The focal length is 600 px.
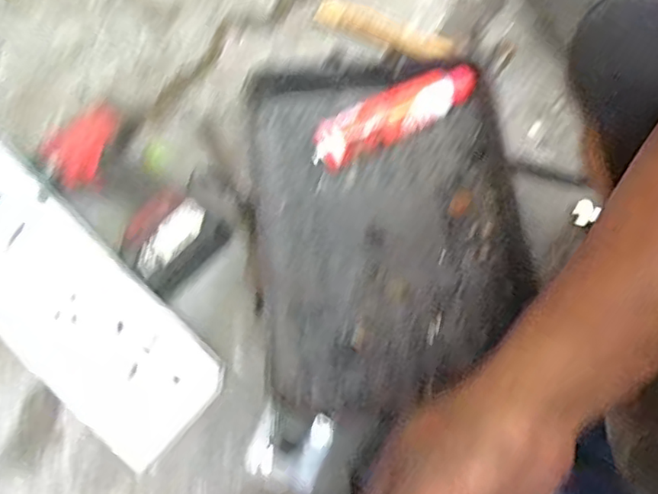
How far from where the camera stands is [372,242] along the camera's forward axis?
693mm

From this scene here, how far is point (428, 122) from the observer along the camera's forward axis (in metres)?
0.691

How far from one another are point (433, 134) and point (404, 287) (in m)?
0.189

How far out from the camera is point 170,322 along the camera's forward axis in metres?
0.696

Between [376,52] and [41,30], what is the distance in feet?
1.527

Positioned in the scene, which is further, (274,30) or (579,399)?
(274,30)

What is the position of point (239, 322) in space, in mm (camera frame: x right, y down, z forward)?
(-104, 89, 725)

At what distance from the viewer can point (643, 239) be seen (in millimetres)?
314

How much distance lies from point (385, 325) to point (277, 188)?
202 millimetres

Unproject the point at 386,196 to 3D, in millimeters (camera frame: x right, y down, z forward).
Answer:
(68, -60, 701)

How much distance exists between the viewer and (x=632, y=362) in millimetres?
310

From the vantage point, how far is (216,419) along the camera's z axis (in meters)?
0.702

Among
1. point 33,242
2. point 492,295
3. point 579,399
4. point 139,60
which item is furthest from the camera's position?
point 139,60

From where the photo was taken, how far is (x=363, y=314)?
0.661 metres

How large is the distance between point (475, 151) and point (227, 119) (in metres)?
0.324

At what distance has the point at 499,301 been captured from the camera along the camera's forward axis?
658 millimetres

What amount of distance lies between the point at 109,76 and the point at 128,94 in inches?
1.53

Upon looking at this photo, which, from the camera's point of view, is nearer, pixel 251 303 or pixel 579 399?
pixel 579 399

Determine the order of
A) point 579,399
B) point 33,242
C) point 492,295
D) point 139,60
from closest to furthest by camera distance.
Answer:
point 579,399 < point 492,295 < point 33,242 < point 139,60

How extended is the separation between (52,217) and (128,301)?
0.143 m

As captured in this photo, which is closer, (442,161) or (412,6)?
(442,161)

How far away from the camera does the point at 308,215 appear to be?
27.48 inches

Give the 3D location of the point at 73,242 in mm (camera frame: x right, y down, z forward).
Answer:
(-292, -6, 718)
